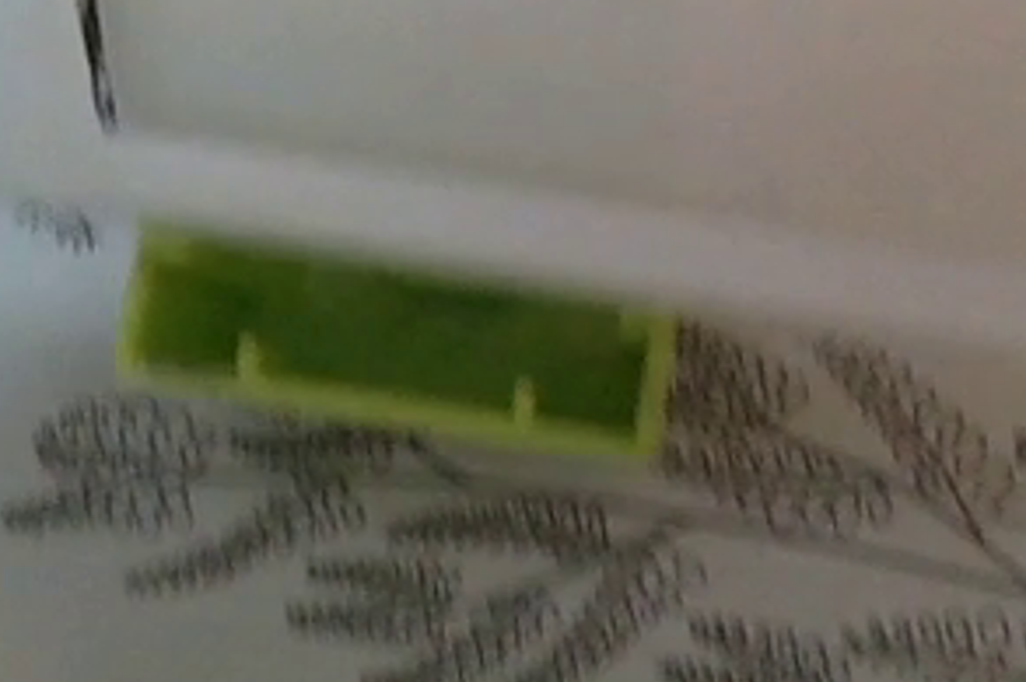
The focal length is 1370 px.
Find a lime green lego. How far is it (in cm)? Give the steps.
Position in the image: (327, 337)
Edge pixels: (126, 305), (665, 393)
Apparent size = sqrt((665 - 126)^2 + (393 - 305)^2) = 546 px
Actual size ≈ 3.1 cm
Depth = focal length * actual size / apparent size = 1370 * 3.1 / 546 = 7.8 cm
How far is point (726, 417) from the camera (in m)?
0.10
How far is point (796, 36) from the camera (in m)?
0.06
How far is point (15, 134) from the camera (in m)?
0.07
